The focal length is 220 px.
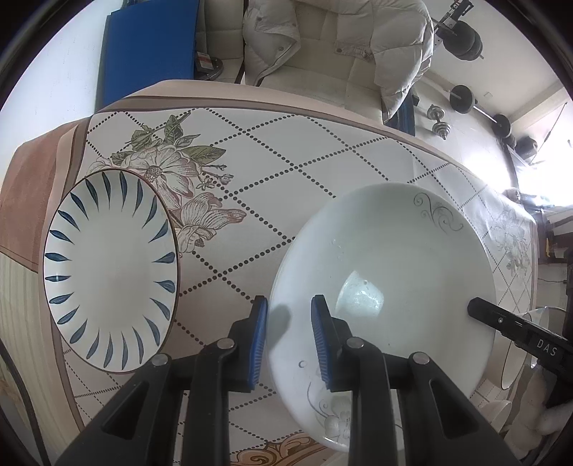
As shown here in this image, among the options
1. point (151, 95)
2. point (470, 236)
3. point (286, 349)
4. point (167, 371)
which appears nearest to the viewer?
point (167, 371)

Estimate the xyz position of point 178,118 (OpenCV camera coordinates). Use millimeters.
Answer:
(-116, -132, 184)

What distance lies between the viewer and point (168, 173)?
176 mm

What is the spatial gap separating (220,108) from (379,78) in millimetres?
604

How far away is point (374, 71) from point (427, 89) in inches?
56.56

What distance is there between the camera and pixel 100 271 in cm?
15.4

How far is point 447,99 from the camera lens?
1.295 metres

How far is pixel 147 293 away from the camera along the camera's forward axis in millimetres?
157

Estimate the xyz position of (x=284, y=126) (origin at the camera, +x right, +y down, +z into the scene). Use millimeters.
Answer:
(-3, -116, 196)

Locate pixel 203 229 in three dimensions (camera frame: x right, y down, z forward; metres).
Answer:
(-0.071, -0.012, 0.174)

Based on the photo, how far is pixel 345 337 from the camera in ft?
0.266

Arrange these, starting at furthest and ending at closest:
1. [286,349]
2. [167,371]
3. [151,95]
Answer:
1. [151,95]
2. [286,349]
3. [167,371]

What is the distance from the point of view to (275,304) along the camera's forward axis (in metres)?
0.118

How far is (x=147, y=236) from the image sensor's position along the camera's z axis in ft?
0.528

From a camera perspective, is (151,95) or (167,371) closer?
(167,371)

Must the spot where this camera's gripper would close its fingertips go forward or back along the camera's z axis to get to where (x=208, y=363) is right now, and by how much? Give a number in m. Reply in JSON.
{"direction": "back", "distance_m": 0.068}

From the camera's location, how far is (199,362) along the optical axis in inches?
2.46

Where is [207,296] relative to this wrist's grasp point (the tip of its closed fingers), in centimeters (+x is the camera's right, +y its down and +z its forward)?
(-6.5, 0.8, 3.7)

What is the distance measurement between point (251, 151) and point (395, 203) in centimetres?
13.4

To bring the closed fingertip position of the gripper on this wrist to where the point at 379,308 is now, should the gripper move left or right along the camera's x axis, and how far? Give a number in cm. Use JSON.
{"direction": "right", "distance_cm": 6.9}

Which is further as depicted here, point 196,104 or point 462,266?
point 196,104

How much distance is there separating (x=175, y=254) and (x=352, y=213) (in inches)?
4.99

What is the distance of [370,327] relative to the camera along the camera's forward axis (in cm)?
14.8

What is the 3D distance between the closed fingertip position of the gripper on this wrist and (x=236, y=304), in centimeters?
5.9

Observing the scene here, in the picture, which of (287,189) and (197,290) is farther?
(287,189)

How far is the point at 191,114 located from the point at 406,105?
1.336 metres

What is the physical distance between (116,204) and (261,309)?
6.78 inches
